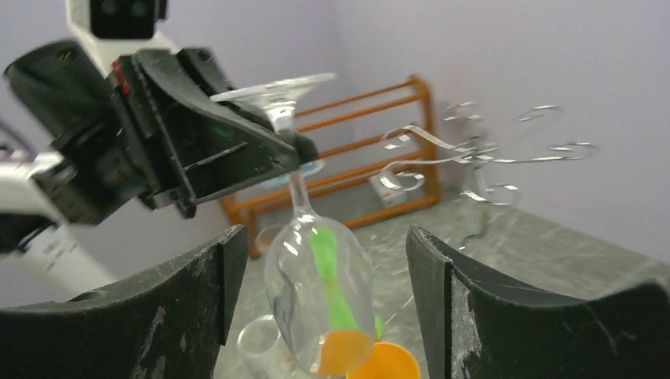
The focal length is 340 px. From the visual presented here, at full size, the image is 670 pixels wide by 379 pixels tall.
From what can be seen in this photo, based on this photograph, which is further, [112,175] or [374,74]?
[374,74]

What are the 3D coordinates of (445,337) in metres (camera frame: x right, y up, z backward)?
(0.028, -0.040, -0.091)

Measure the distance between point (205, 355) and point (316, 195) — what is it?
0.870 meters

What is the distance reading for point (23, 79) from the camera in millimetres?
231

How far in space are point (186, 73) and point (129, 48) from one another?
40mm

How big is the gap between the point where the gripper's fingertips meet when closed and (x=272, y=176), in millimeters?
64

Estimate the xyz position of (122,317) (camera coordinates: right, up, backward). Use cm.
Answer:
(-4.0, -2.4, -6.2)

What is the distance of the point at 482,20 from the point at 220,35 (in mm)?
564

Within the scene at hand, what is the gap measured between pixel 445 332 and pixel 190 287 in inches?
2.71

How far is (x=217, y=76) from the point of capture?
0.758 ft

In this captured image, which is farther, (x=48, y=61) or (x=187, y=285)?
(x=48, y=61)

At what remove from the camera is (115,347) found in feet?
0.200

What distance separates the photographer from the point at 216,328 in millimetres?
108

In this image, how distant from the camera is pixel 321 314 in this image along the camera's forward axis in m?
0.195

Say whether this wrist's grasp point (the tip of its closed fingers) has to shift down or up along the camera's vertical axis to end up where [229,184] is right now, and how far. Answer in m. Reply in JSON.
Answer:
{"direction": "up", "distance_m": 0.021}

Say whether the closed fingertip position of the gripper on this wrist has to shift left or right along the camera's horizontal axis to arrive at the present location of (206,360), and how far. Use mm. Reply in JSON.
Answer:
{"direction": "left", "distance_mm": 34}

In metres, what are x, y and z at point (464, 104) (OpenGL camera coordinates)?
(0.279, 0.188, -0.770)

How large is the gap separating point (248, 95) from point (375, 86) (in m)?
0.813

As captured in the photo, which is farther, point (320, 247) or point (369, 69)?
point (369, 69)

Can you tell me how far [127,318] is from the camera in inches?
2.52

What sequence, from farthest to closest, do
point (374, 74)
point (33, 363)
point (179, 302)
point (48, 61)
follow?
point (374, 74), point (48, 61), point (179, 302), point (33, 363)

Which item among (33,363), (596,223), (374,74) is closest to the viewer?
(33,363)

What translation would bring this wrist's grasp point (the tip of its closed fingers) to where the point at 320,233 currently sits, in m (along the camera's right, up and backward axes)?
(-0.006, -0.008, -0.052)

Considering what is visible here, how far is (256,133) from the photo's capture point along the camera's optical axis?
192mm

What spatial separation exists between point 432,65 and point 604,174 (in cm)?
40.6

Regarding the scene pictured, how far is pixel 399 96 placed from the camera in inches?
29.55

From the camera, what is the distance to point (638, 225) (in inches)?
23.86
